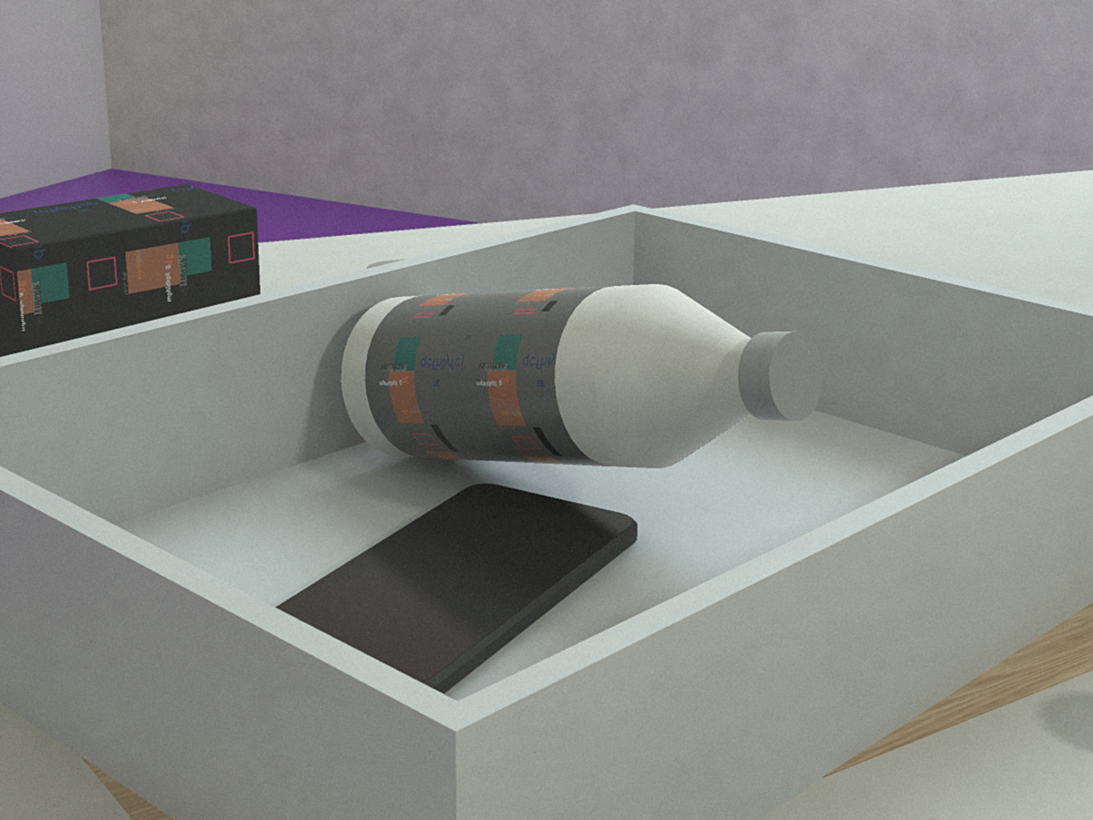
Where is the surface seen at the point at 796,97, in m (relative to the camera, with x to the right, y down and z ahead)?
(0.522, -0.652, 3.687)

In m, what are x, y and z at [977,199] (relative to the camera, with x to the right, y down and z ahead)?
(0.293, -0.143, 1.199)

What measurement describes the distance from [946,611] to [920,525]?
40mm

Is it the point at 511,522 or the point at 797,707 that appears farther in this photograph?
the point at 511,522

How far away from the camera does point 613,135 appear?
3.918 metres

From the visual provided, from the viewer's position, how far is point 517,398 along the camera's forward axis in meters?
0.637

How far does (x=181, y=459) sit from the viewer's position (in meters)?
0.679

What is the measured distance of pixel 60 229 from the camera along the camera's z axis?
799 mm

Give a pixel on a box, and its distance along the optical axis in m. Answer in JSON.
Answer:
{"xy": [121, 262], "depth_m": 0.803}

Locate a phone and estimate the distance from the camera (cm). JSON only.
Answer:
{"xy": [463, 579], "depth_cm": 60.4}

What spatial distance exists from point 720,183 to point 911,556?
3367 mm

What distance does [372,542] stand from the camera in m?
0.651

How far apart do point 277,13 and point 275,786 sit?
3996 millimetres

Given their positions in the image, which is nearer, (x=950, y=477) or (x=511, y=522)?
(x=950, y=477)

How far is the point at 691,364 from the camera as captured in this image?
1.964ft

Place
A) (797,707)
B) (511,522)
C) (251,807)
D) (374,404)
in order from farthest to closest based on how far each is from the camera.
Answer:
1. (374,404)
2. (511,522)
3. (797,707)
4. (251,807)

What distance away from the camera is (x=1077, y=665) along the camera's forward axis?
0.574m

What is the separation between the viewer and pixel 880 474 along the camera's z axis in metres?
0.721

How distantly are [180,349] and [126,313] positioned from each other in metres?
0.157
